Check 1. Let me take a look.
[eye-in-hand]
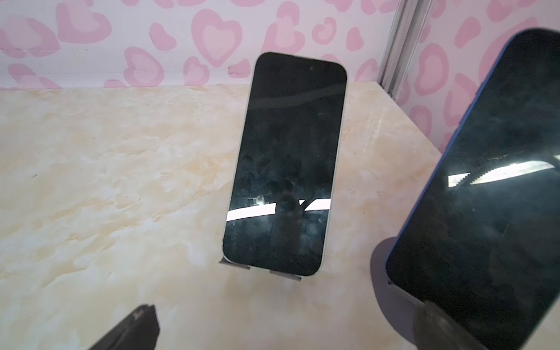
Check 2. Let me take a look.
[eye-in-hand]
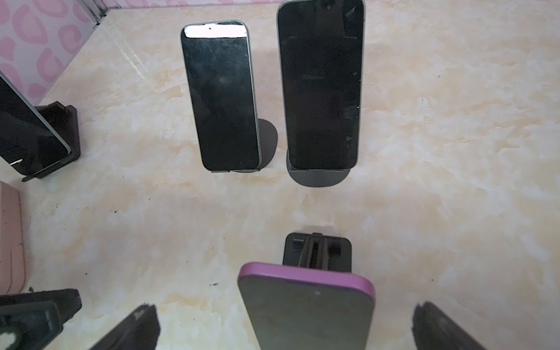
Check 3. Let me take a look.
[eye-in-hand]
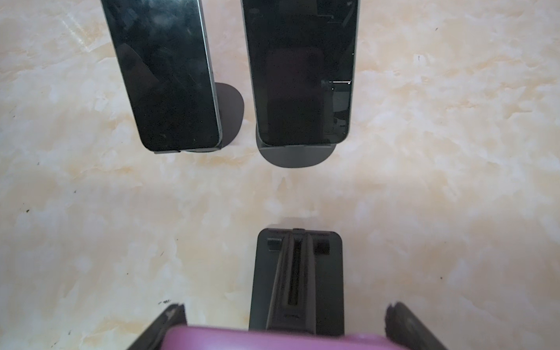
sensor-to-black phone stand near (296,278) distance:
0.169 m
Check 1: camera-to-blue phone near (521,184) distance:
0.129 m
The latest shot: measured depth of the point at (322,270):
0.208 m
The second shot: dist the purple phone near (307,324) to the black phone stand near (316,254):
0.089 m
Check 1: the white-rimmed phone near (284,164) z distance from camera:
0.188 m
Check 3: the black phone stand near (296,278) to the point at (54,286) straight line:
0.215 m
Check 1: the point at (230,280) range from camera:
0.199 m
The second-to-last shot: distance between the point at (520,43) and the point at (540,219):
0.245 m
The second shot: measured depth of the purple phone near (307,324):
0.156 m
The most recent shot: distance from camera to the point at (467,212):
0.219 m
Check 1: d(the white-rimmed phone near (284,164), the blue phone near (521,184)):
0.131 m
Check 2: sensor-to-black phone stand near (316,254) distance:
0.242 m
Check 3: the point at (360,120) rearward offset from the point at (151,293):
0.041 m
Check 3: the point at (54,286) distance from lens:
0.232 m
